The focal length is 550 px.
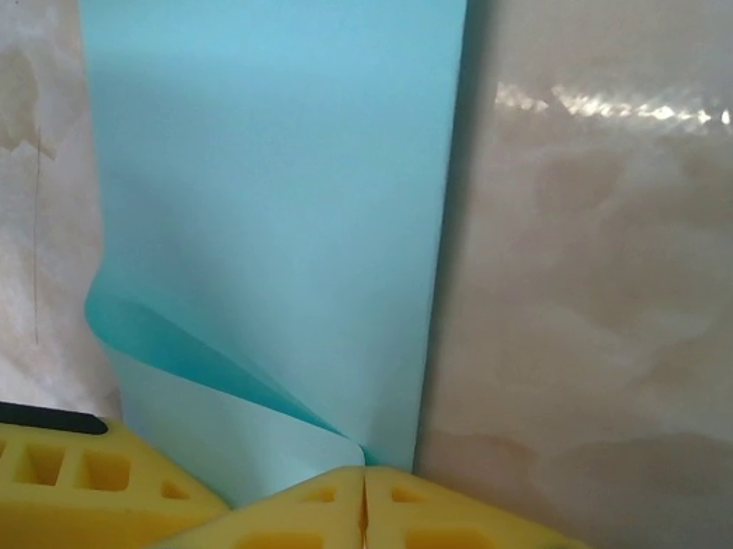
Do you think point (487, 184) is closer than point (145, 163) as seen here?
Yes

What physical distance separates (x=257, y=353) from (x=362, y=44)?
0.196 feet

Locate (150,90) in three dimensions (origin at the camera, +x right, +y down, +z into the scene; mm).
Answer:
(-42, -36, 108)

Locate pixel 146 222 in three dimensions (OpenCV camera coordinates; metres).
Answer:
(-0.048, -0.011, 0.120)

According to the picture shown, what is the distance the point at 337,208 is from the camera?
0.282 feet

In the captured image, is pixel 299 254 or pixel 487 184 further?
pixel 299 254

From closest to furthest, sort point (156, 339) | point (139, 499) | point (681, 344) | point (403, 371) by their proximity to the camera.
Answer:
point (681, 344) → point (403, 371) → point (139, 499) → point (156, 339)

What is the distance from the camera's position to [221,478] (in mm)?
124

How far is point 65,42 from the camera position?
0.123m

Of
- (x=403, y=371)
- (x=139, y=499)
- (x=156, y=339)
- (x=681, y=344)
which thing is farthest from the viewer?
(x=156, y=339)

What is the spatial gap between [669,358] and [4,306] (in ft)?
0.677

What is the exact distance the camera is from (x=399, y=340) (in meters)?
0.085

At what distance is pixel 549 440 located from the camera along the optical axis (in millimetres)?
74

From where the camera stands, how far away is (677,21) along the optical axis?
5.4 cm

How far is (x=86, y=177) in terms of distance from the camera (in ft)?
0.435

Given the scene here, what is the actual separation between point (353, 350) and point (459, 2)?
2.09 inches

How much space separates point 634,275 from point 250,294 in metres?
0.067

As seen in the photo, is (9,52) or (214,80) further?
(9,52)

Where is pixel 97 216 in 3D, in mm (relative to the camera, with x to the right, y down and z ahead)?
(-66, -14, 134)

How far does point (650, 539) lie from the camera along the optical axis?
69 millimetres

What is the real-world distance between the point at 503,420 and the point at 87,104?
4.38 inches

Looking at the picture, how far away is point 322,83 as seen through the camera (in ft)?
0.270
